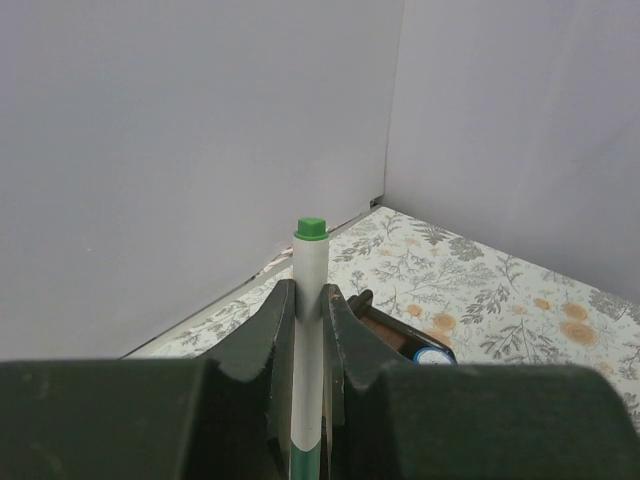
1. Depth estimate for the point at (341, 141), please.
63.8 centimeters
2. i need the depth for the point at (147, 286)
46.7 centimeters
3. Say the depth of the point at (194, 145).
44.4 centimeters
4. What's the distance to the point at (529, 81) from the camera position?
54.0 centimeters
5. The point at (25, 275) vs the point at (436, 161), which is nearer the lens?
The point at (25, 275)
